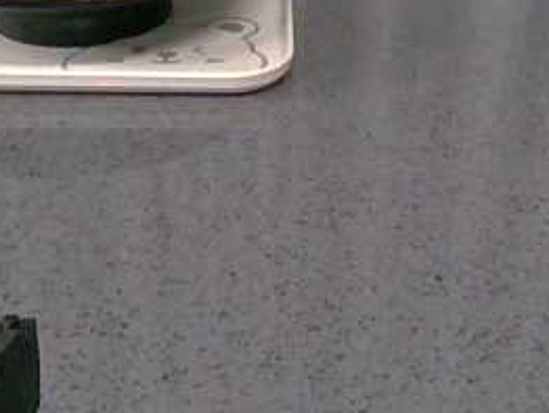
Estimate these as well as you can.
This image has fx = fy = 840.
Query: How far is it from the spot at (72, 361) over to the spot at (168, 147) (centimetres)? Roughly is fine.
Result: Around 14 centimetres, point to point.
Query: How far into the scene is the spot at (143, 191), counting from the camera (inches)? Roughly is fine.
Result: Approximately 14 inches.
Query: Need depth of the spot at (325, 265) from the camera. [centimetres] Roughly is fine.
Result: 32 centimetres.
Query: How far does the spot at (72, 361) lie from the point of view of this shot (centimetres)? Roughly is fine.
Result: Close to 28 centimetres.
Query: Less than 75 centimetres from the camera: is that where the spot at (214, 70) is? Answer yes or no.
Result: yes
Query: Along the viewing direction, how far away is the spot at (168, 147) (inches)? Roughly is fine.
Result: 16 inches or so.
